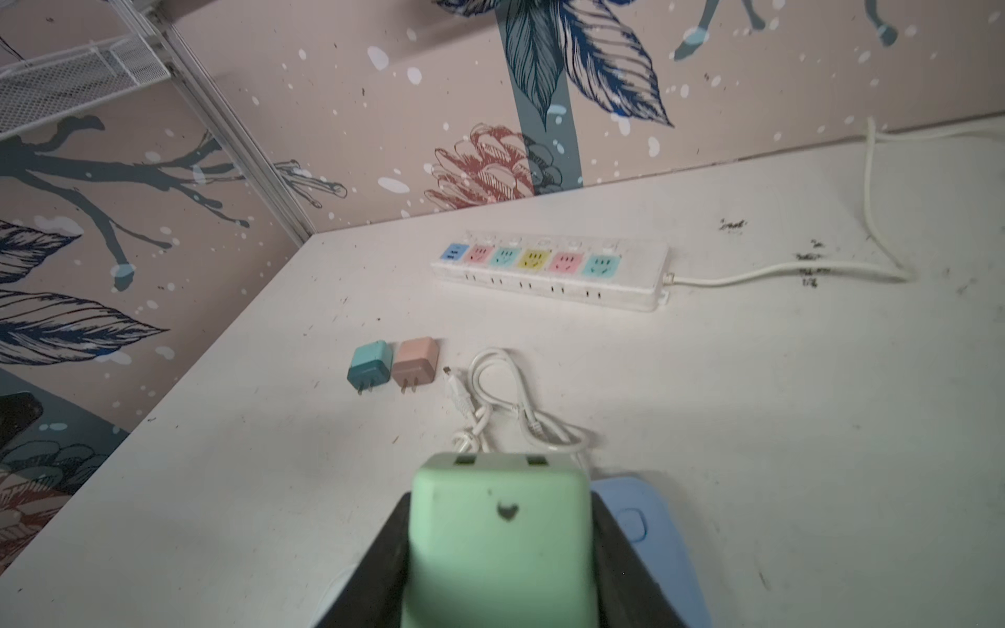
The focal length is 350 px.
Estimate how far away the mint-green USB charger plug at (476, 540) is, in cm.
7.5
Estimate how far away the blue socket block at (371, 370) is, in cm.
40.7
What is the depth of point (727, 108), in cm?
49.6
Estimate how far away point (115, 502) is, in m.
0.406
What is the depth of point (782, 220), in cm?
39.5
